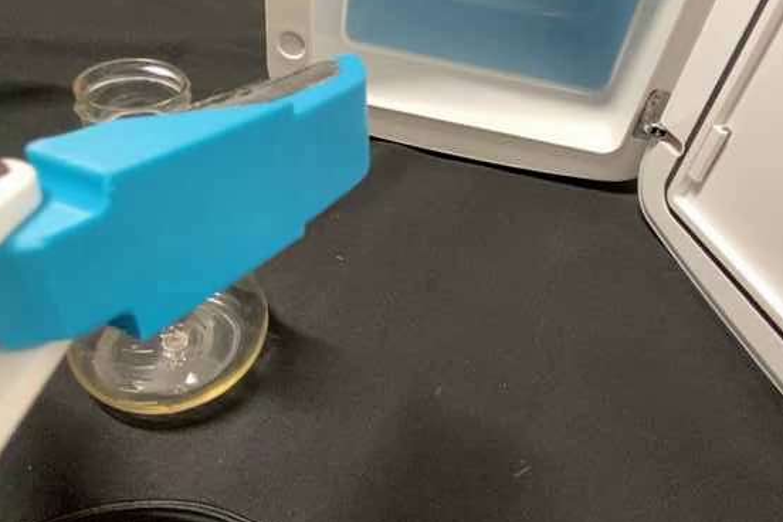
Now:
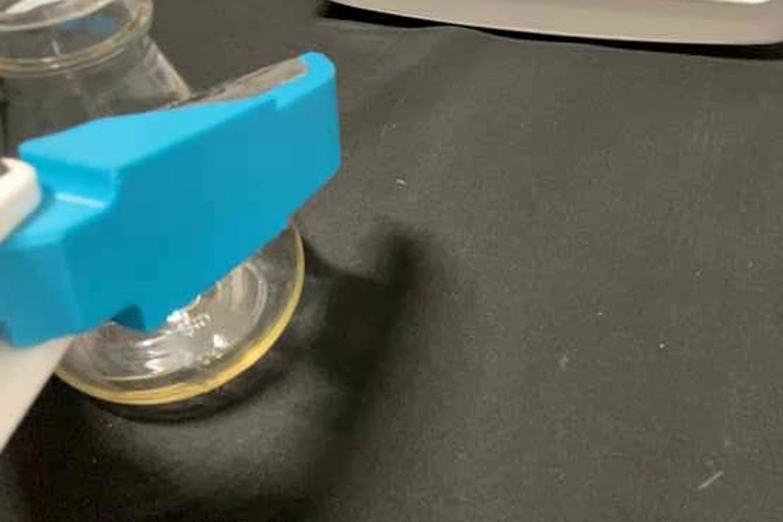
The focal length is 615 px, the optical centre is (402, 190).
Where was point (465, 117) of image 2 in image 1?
[392, 213]
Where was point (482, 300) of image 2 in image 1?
[389, 346]
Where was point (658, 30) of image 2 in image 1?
[536, 163]
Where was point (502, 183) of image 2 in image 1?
[412, 265]
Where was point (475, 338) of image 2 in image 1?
[380, 371]
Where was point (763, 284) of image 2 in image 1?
[578, 349]
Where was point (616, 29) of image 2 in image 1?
[507, 158]
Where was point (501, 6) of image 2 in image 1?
[426, 132]
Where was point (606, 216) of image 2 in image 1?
[481, 294]
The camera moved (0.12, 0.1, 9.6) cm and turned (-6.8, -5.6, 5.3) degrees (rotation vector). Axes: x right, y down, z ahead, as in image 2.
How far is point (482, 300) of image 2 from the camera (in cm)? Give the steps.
Same point in image 1: (389, 346)
Lens distortion: small
With the camera's turn undone = (389, 346) rotated by (6.8, 5.6, -5.3) degrees = (460, 268)
Disparity in y = 268 − 300 = -32 px
Pixels from centre = 268 − 190 = 78 px
Depth = (focal length × move down − pixels from centre × move ahead) / disparity = (615 × 0.1 − 78 × 9.6) / (-32) = (61.5 − 748.8) / (-32) = -687.3 / (-32) = 21.5 cm
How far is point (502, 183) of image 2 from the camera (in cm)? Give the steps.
Same point in image 1: (412, 265)
Lens distortion: small
With the camera's turn undone = (412, 265) rotated by (6.8, 5.6, -5.3) degrees = (476, 188)
Disparity in x = 476 − 502 = -26 px
Pixels from centre = 476 − 402 = 74 px
Depth = (focal length × move right − pixels from centre × move ahead) / disparity = (615 × 0.12 − 74 × 9.6) / (-26) = (73.8 − 710.4) / (-26) = -636.6 / (-26) = 24.5 cm
